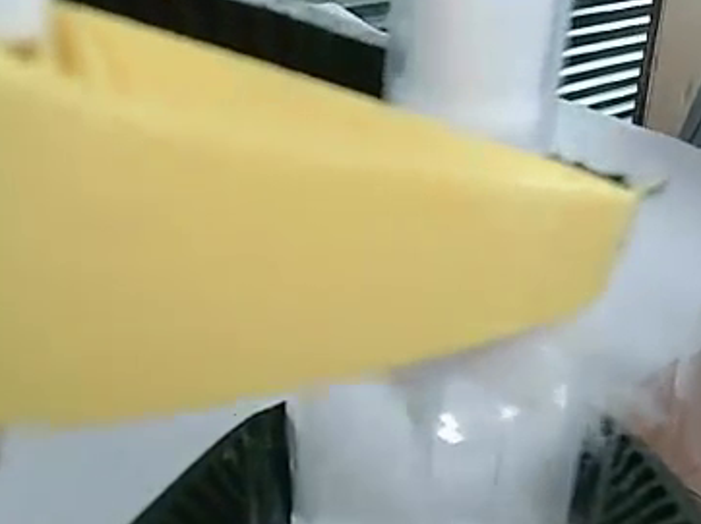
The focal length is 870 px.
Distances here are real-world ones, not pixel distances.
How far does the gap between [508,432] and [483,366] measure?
11 millimetres

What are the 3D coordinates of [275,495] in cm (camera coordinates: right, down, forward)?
(-1.0, 3.3, 12.2)

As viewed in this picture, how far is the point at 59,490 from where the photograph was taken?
0.269 metres

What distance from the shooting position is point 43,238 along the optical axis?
65 millimetres

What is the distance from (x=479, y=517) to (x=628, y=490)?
0.071 ft

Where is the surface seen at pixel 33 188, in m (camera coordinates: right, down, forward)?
(-0.022, -0.005, 0.064)

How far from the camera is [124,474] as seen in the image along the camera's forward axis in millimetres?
275

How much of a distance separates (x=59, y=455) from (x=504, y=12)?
0.769 feet

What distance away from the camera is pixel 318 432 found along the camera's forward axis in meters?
0.121

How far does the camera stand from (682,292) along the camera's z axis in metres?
0.395

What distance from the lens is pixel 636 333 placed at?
1.185 ft

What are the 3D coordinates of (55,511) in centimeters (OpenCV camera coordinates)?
(-8.6, 7.3, 26.0)

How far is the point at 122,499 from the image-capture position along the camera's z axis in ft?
0.869

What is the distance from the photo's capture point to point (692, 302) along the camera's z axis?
38.7 cm

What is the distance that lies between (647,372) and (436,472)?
0.243 m

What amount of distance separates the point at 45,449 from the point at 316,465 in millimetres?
189

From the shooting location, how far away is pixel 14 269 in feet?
0.214
